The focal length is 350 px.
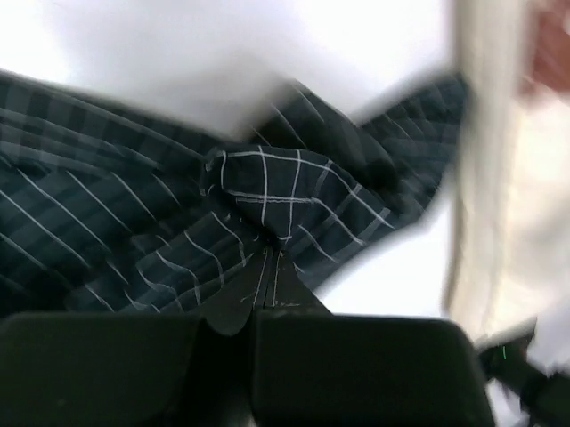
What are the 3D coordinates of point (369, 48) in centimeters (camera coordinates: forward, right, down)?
(25.9, 6.3, -12.6)

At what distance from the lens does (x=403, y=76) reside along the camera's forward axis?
0.283 m

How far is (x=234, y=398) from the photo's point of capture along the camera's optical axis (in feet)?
0.206

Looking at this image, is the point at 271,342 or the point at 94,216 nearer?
the point at 271,342

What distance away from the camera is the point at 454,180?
351 millimetres

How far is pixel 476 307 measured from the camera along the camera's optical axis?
390 millimetres

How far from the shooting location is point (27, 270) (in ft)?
0.677

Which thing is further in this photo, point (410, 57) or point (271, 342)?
point (410, 57)

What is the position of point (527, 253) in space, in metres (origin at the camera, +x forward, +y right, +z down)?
(0.323, 0.226, 0.034)

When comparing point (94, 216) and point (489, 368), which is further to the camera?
point (489, 368)

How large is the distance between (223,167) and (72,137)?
8.5 centimetres

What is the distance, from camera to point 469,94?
289mm

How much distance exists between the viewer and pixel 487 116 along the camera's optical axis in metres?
0.285

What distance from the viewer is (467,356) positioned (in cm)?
3.2

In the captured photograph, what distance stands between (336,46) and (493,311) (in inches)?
12.52

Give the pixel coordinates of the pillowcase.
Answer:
(267, 191)

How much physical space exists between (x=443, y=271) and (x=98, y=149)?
0.379 meters

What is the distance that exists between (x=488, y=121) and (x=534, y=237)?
0.118 metres
